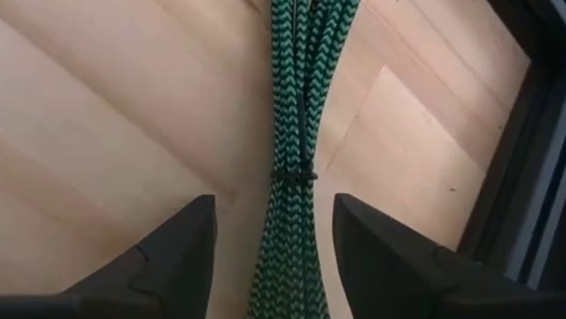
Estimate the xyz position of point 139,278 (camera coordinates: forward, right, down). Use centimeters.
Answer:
(6.1, -2.2, 1.8)

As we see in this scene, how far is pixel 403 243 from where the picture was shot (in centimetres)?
7.9

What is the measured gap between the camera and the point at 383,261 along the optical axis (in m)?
0.080

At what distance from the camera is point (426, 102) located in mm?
162

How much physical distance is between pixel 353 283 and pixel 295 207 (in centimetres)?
2.6

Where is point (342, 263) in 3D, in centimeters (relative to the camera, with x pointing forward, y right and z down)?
(10.1, 1.4, 2.5)

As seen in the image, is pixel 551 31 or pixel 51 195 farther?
pixel 551 31

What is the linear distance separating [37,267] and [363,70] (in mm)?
116

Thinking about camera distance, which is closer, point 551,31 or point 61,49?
point 61,49

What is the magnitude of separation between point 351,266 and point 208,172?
0.045 metres

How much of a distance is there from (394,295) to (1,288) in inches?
3.32

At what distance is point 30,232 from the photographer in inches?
3.49

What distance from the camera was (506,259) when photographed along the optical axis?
16.2cm

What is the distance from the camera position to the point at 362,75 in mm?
144

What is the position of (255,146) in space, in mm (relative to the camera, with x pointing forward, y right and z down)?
(121, -8, -4)

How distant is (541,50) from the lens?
198 mm

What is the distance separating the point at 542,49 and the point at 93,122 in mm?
199

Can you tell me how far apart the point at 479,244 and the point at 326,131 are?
0.085 metres

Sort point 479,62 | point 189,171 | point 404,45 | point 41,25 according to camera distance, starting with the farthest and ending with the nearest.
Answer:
point 479,62
point 404,45
point 189,171
point 41,25

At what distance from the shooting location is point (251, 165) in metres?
0.121

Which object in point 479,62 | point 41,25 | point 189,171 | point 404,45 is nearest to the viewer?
point 41,25

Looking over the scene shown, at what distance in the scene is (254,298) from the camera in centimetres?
11.2

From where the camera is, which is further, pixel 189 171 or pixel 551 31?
pixel 551 31
